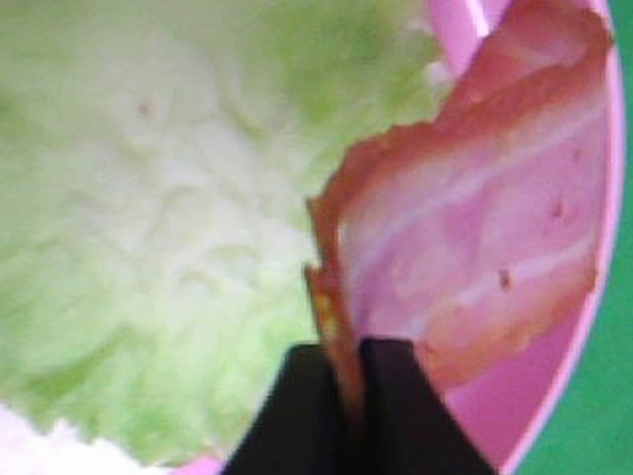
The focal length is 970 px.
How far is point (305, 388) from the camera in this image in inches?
4.11

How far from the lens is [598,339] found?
28.2 cm

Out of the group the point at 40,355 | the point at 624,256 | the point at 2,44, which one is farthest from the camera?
the point at 624,256

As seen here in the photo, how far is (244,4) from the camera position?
18.0 cm

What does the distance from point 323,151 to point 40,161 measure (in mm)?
54

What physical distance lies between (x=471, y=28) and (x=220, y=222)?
2.96 inches

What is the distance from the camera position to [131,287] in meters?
0.19

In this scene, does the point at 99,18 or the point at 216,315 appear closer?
the point at 99,18

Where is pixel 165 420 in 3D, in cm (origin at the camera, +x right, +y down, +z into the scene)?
(-3.0, 3.7, 20.2)

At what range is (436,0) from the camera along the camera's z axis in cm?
21.3

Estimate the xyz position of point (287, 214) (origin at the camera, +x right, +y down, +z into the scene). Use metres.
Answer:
(-0.006, -0.005, 0.197)

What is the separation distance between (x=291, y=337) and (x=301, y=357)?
0.10 m

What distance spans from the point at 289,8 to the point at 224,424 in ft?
0.28

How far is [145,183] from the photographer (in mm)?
183

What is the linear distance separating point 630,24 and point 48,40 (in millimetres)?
156

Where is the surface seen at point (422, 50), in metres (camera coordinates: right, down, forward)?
(0.022, -0.038, 0.196)

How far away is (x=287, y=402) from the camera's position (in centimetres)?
10.1

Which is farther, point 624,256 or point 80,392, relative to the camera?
point 624,256

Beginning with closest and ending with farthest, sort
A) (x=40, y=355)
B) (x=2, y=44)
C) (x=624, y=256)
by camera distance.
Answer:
(x=2, y=44) → (x=40, y=355) → (x=624, y=256)

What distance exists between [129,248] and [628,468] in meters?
0.19

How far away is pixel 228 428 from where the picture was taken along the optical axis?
0.21 m

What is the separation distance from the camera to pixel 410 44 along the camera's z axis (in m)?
0.20
